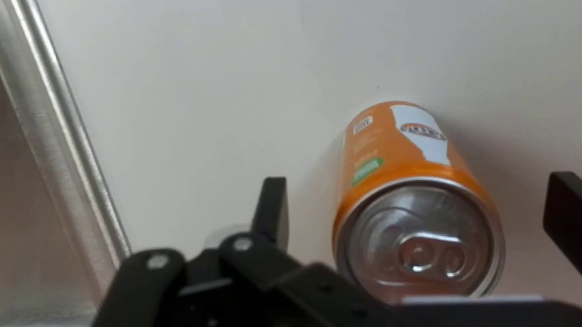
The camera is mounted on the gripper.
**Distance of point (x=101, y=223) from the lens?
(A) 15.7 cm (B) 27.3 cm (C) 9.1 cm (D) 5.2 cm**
B

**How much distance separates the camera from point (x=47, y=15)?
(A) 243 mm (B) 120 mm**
A

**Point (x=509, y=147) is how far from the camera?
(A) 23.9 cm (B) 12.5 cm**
A

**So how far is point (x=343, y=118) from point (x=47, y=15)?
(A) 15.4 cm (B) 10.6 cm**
A

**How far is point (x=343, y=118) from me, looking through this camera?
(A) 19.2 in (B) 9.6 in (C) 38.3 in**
B

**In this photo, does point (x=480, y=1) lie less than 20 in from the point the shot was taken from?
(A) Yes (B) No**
A

